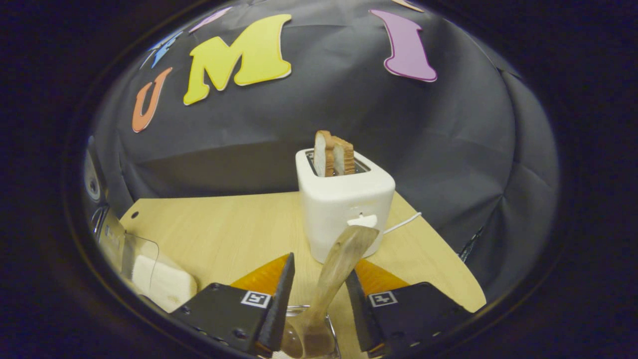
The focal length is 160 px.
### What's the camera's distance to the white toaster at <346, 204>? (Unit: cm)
17.3 centimeters.

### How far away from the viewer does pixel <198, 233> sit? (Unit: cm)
31.5 centimeters.

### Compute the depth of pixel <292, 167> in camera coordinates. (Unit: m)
0.422 meters.

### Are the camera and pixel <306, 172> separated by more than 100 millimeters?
Yes.

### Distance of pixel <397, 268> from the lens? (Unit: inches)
8.9 inches.

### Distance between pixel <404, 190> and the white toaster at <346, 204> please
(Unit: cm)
38.1 centimeters.

